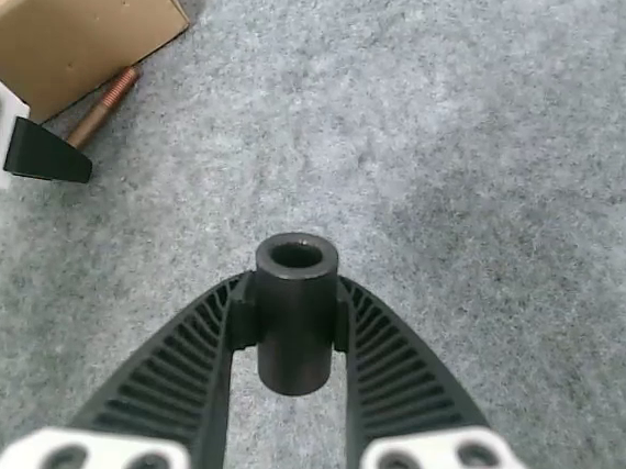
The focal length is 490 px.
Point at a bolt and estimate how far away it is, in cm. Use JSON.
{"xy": [103, 119], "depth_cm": 28.2}
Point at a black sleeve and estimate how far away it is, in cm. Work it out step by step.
Position in the image: (295, 333)
Edge pixels: (284, 233), (284, 394)
Apparent size = 394 - 233 = 161 px
Real size ≈ 4.2 cm
Distance = focal length * real size / apparent size = 490 * 4.2 / 161 = 12.8 cm
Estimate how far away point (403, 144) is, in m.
0.235
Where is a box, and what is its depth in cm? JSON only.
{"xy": [62, 19], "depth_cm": 24.5}
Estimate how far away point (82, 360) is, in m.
0.246
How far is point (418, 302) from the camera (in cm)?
21.0
